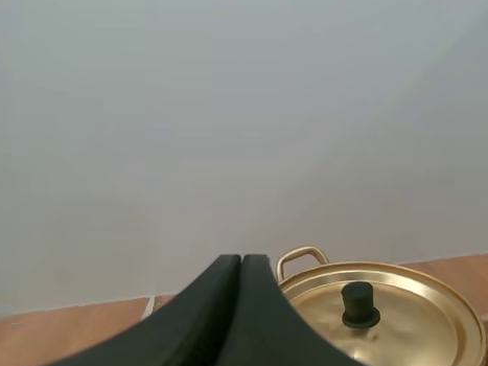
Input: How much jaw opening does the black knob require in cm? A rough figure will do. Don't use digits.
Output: Two centimetres.
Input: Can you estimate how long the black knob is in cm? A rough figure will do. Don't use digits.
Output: Three centimetres.
